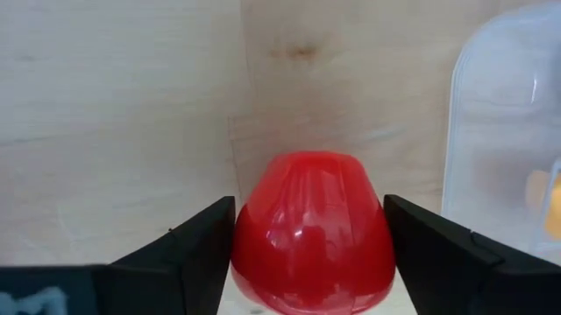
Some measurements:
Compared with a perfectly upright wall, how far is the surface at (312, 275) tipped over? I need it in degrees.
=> 65°
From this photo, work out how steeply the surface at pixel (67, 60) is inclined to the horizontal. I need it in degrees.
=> 0°
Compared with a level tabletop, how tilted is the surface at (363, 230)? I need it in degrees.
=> 42°
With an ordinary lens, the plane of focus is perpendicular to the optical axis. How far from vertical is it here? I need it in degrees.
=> 68°
